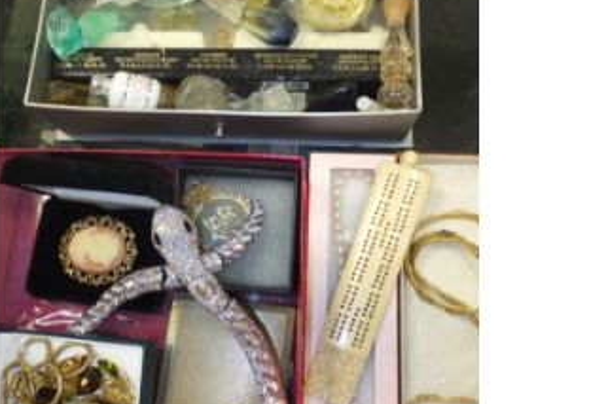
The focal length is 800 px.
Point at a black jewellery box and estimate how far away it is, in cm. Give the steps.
Pixel: (82, 207)
Endpoints: (82, 302), (91, 158)
Apparent span = sqrt((91 - 82)^2 + (302 - 158)^2) = 144 px
Real span ≈ 10.1 cm
Distance = focal length * real span / apparent span = 800 * 10.1 / 144 = 56.1 cm
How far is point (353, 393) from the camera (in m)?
0.516
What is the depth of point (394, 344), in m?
0.528
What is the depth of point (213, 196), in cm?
54.1
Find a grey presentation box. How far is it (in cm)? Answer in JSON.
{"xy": [226, 122], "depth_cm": 55.9}
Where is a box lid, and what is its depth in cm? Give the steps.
Pixel: (89, 179)
Endpoints: (0, 169), (171, 190)
Apparent span = sqrt((171 - 0)^2 + (190 - 169)^2) = 172 px
Real span ≈ 11.1 cm
Distance = focal length * real span / apparent span = 800 * 11.1 / 172 = 51.6 cm
